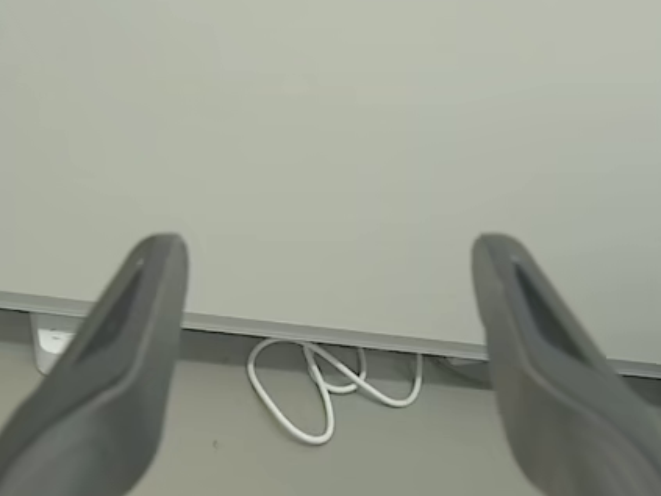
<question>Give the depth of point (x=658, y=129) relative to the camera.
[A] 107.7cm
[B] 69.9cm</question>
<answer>B</answer>
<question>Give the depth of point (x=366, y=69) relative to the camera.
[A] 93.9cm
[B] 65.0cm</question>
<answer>B</answer>
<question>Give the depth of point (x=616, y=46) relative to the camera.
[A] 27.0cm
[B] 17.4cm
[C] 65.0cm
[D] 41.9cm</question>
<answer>C</answer>
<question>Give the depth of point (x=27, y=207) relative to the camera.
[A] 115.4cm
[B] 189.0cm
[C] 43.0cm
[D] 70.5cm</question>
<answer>D</answer>
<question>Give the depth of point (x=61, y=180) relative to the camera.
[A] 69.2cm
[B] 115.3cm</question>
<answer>A</answer>
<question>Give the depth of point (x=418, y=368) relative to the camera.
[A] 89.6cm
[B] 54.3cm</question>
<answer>A</answer>
